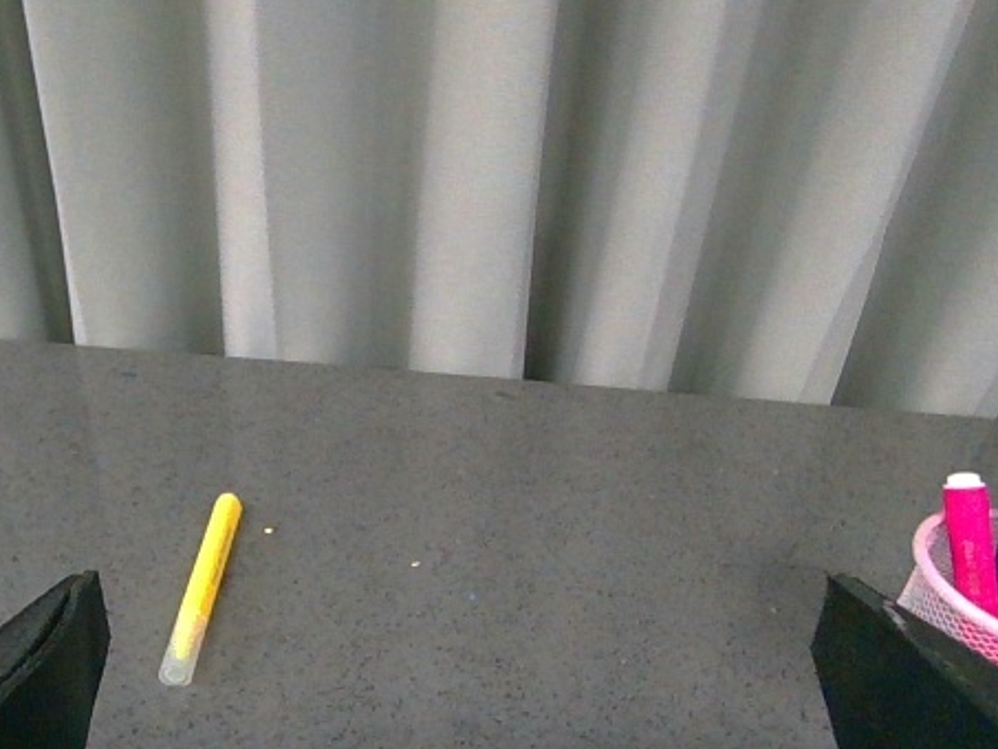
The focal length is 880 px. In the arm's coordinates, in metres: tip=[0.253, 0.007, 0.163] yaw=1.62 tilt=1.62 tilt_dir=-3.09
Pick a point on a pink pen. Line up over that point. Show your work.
Pink pen: at (968, 498)
Spot straight below the gripper: below the image
Offset right in the image ~ 0.239 m
Offset up in the image ~ 0.224 m
Image right, in the arm's axes = (cos(yaw), sin(yaw)) = (cos(1.62), sin(1.62)) = (-0.049, 0.999)
Image up, in the arm's axes = (-sin(yaw), cos(yaw)) = (-0.999, -0.049)
Move = offset right * image right + offset up * image up = 0.239 * (-0.049, 0.999) + 0.224 * (-0.999, -0.049) = (-0.235, 0.228) m
New position = tip + move = (0.253, 0.007) + (-0.235, 0.228) = (0.018, 0.235) m
Length of the move = sqrt((-0.235)**2 + 0.228**2) = 0.327 m
Lined up to begin with (within 0.02 m)? 0.327 >= 0.02, so no
